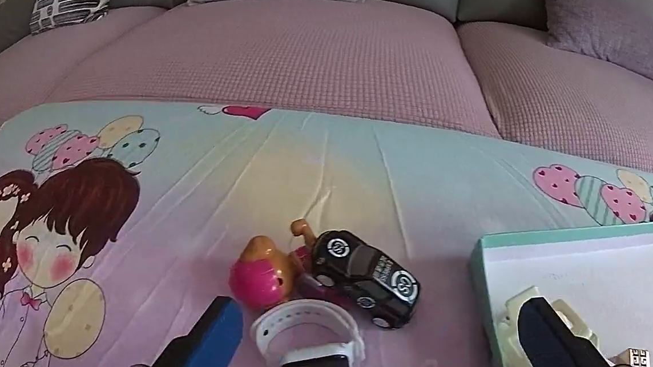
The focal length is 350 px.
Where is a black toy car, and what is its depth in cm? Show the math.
Position in the image: (349, 265)
Edge pixels: (316, 241), (412, 313)
Size in the image = √((412 − 316)² + (313 − 241)²) = 120 px
Actual size ≈ 6.9 cm
Depth = focal length × actual size ÷ size in the image = 350 × 6.9 ÷ 120 = 20.1 cm
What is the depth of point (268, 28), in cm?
51.0
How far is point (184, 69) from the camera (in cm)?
41.6
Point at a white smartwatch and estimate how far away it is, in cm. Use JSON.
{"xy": [327, 363], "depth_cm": 16.4}
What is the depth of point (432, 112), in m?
0.414
